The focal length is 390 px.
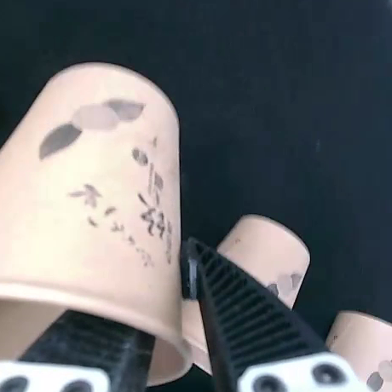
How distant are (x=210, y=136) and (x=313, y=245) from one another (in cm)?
11.8

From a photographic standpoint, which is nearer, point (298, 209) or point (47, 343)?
point (47, 343)

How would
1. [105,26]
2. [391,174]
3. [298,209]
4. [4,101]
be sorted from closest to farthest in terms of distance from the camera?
1. [4,101]
2. [105,26]
3. [298,209]
4. [391,174]

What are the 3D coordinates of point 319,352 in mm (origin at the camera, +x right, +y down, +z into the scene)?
(27, 34, 83)

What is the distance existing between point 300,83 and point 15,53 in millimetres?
206

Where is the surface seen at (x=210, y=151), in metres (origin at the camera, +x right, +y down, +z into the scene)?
(0.010, -0.032, 0.276)

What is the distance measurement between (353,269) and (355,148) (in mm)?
101

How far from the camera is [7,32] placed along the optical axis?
23.6cm

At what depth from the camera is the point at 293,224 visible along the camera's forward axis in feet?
0.966

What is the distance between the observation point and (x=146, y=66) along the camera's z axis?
0.874 feet

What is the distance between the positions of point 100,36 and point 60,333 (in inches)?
8.65

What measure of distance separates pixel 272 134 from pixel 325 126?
5.2 cm

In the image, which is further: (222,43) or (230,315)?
(222,43)

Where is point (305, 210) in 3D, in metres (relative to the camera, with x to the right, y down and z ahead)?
(0.086, 0.011, 0.300)

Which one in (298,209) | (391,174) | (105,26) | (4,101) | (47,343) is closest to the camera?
(47,343)

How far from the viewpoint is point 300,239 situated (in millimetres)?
295

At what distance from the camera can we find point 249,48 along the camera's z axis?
29.7 cm

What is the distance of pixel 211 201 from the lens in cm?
27.2

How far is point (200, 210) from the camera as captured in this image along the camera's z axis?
0.269 m

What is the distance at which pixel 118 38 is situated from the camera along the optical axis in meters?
0.262

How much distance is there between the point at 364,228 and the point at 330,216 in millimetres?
36

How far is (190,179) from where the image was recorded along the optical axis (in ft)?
0.881

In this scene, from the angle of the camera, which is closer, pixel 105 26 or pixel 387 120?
pixel 105 26
